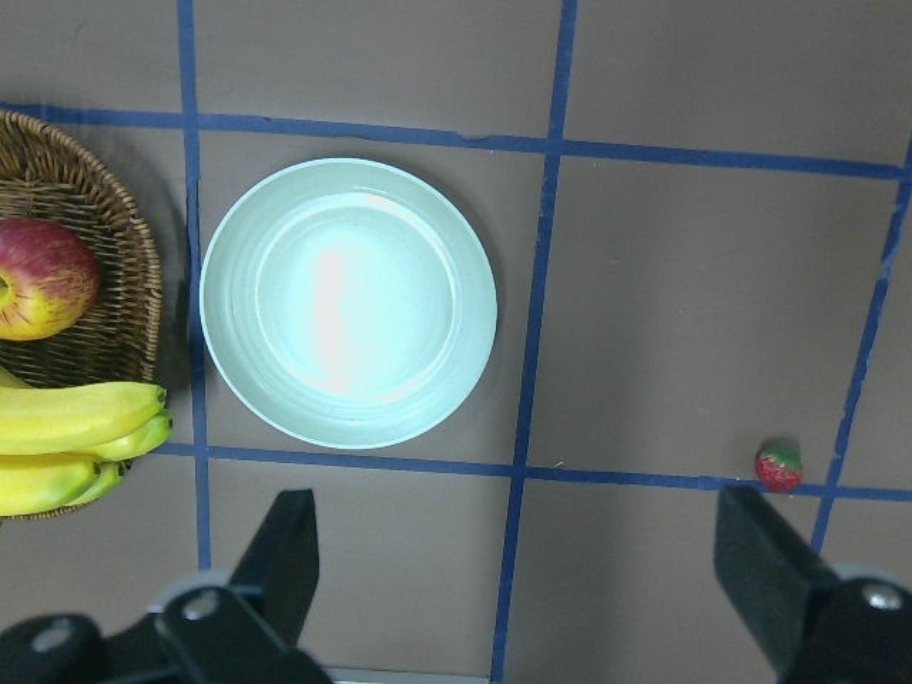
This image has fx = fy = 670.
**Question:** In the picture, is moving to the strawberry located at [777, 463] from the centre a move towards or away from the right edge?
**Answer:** Towards.

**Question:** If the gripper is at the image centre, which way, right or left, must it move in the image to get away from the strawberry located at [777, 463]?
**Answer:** Left.

